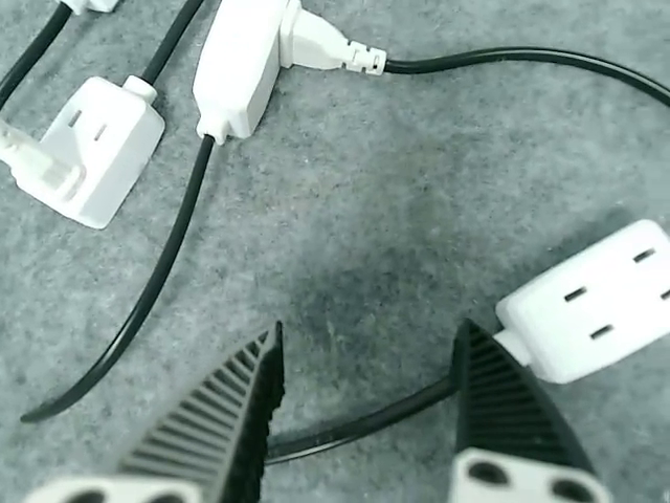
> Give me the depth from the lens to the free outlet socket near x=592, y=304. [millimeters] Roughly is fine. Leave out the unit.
132
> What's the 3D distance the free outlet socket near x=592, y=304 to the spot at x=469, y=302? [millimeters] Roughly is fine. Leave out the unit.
36
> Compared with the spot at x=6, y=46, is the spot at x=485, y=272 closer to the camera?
yes
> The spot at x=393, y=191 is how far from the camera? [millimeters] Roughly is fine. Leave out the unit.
167
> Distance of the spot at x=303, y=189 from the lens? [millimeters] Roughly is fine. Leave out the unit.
171
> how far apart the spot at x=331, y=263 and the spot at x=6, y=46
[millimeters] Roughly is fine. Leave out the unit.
174
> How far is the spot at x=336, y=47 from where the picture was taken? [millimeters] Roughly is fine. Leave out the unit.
167
